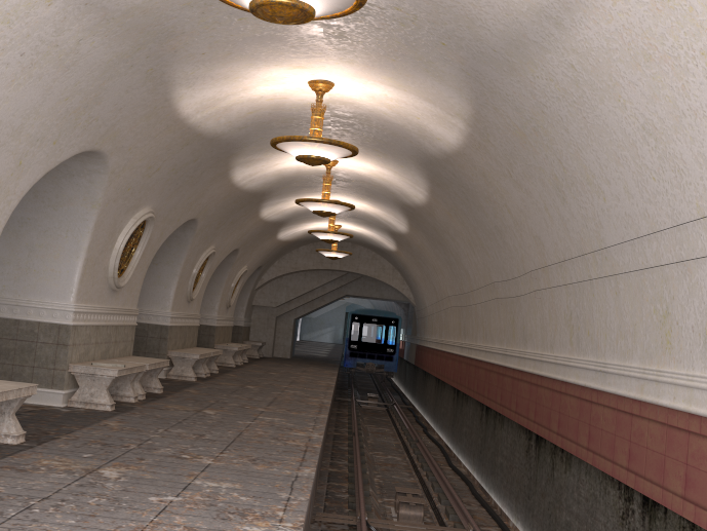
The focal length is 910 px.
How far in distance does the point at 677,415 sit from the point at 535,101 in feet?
9.08

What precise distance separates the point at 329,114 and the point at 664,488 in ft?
22.5

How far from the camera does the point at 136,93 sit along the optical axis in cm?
886

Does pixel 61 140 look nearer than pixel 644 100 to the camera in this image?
No

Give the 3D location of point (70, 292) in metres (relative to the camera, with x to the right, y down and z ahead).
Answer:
(-3.40, 0.32, 10.78)

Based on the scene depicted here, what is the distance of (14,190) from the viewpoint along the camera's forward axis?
26.4 feet

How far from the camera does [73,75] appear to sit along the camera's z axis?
754 cm

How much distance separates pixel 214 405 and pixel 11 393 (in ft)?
18.5

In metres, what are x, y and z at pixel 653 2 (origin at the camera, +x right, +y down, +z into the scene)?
(1.61, -1.42, 4.97)

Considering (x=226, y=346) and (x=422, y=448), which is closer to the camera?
(x=422, y=448)

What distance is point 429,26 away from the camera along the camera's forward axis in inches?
300

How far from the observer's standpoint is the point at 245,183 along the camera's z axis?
51.4ft

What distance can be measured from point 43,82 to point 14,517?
3613 millimetres

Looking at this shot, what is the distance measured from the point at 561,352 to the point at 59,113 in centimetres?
564

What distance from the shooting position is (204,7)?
760 cm

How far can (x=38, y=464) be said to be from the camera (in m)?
6.89

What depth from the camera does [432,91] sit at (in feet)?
30.7

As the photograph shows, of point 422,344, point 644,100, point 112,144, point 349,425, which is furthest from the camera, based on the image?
point 422,344

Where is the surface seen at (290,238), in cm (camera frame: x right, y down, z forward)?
(-181, -77, 2618)

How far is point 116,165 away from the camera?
10.1 metres

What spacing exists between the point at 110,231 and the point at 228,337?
46.3 ft

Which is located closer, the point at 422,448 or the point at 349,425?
the point at 422,448

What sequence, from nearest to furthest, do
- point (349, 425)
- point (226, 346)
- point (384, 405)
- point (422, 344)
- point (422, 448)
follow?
1. point (422, 448)
2. point (349, 425)
3. point (226, 346)
4. point (422, 344)
5. point (384, 405)
